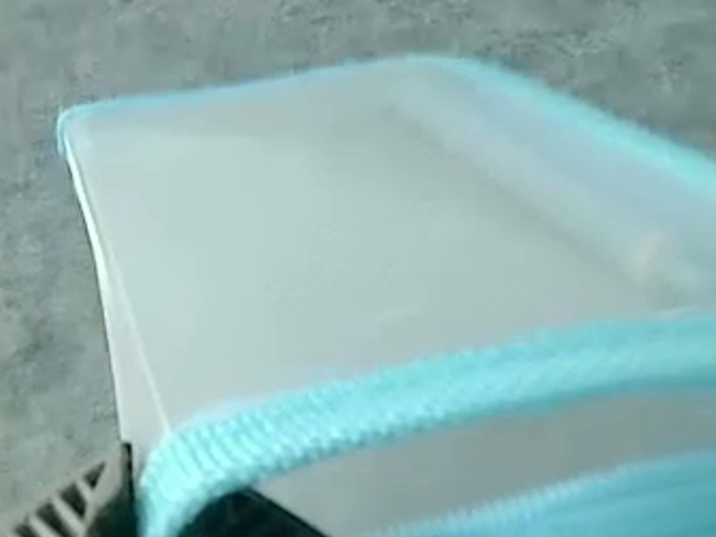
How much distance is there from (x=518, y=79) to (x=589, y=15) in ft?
0.11

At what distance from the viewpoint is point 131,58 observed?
1.022 ft

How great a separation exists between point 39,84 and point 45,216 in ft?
0.20

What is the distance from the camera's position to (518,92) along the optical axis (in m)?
0.26

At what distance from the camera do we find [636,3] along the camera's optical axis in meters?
0.28

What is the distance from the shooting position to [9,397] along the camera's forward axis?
23.7 cm

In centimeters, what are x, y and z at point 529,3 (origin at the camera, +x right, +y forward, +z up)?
(4.9, 29.3, 7.7)

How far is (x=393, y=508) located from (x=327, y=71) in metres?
0.14

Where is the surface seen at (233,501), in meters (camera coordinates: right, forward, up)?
(-0.015, 0.117, -0.029)

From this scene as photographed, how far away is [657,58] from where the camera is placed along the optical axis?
26.9 centimetres

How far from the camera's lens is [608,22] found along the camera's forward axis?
0.28m

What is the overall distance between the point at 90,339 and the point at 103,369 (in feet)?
0.04

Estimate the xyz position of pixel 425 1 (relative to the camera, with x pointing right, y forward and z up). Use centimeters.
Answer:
(2.0, 30.3, 8.1)

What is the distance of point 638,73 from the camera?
0.875 ft

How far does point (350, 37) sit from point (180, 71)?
2.15 inches

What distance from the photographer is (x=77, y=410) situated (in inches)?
9.09

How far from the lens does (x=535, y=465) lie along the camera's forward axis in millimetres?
188
